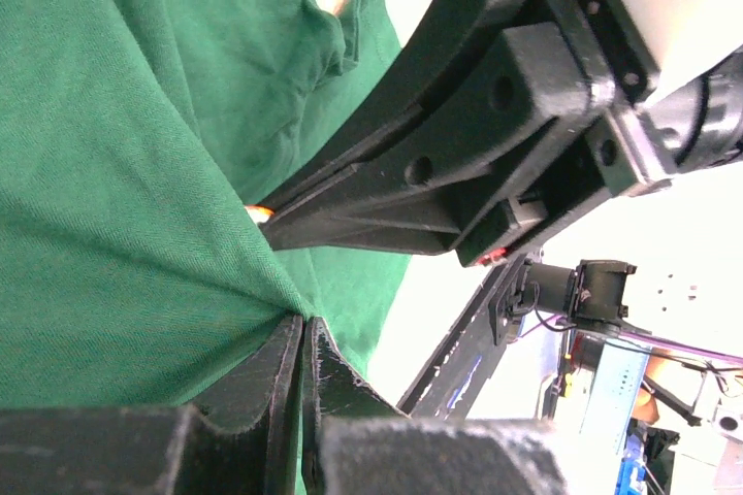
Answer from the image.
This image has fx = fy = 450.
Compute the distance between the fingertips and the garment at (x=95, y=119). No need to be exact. I estimate 9 cm.
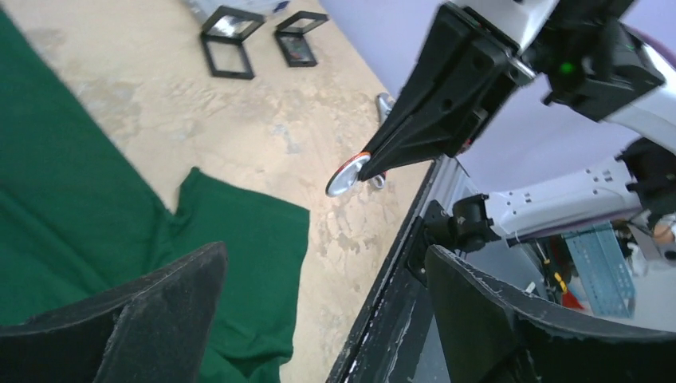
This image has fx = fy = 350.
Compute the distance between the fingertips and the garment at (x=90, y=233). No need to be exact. I estimate 31 cm.
